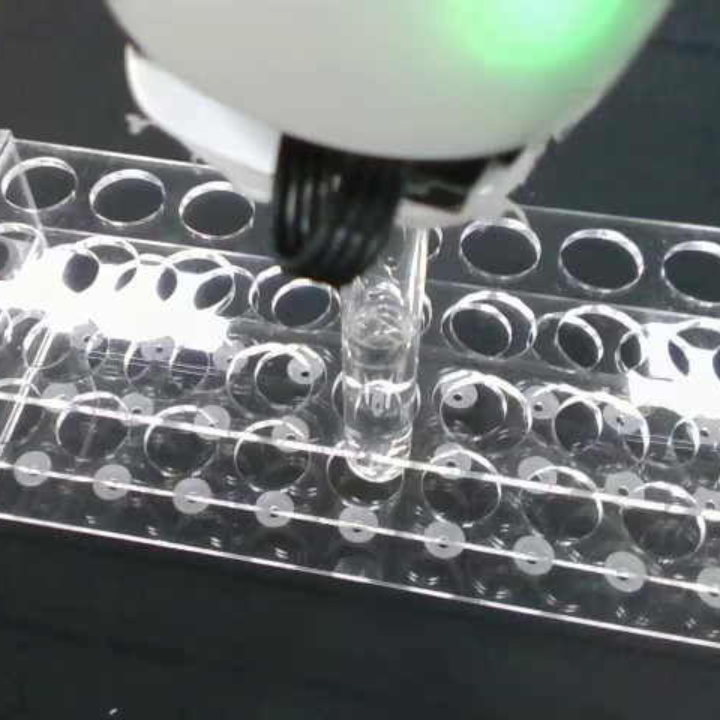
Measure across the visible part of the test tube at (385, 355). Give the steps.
Actual size: about 1.6 cm
Opposite edges: (343, 354), (416, 357)
Size in the image = sqrt((416 - 343)^2 + (357 - 354)^2) = 73 px
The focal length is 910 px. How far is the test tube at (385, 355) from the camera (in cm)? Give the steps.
Depth = focal length * actual size / size in the image = 910 * 1.6 / 73 = 19.9 cm
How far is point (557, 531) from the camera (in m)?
0.247
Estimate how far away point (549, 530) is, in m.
0.247
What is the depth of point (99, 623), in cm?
24.6
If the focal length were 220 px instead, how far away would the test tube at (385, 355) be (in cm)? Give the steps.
Depth = focal length * actual size / size in the image = 220 * 1.6 / 73 = 4.8 cm
